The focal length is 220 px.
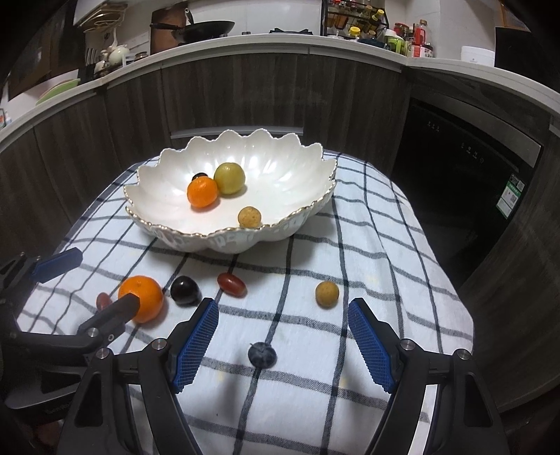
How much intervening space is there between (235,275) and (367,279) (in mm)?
136

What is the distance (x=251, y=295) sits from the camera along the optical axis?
19.7cm

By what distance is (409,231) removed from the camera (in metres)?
0.259

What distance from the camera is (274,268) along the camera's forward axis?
222 mm

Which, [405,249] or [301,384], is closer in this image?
[301,384]

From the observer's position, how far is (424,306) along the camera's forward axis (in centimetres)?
17.7

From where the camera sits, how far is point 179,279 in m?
0.181

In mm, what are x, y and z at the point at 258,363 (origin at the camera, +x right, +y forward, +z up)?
(-19, 144, -93)

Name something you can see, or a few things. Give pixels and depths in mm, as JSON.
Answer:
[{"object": "red cherry tomato", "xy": [231, 284], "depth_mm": 192}, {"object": "blueberry", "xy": [261, 354], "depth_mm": 145}]

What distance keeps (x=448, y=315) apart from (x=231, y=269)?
23.8 cm

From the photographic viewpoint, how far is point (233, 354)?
0.154 m

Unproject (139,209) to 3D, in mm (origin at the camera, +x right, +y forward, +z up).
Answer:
(-171, 214, 38)

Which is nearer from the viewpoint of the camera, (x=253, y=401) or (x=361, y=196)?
(x=253, y=401)

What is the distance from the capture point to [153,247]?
0.236 m

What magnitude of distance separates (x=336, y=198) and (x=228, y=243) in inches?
7.73

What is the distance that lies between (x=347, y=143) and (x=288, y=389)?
0.866 m

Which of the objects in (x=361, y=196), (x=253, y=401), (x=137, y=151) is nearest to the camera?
(x=253, y=401)

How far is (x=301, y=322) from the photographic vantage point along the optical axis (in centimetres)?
17.8
